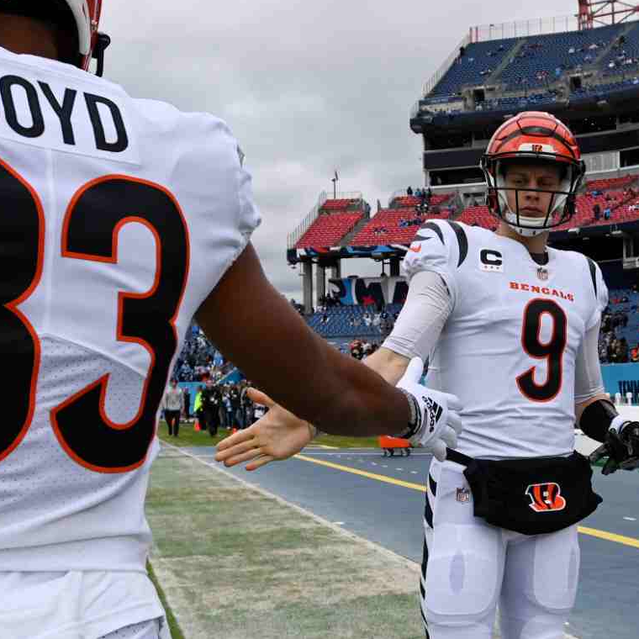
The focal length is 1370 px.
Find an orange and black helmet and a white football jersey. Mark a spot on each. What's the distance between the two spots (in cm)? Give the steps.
Orange and black helmet: at (539, 150), depth ≈ 336.9 cm
White football jersey: at (509, 336), depth ≈ 320.3 cm
Difference across the image ≈ 45.9 cm
Depth difference = 336.9 − 320.3 = 16.6 cm
Distance = √(difference across the image² + depth difference²) = √(45.9² + 16.6²) = 48.8 cm
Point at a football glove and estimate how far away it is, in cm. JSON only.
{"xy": [430, 413], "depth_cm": 232.7}
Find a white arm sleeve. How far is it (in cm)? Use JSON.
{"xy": [421, 316], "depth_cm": 313.2}
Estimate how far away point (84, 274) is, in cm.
186.9
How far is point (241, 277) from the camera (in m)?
2.01
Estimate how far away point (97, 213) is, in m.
1.88
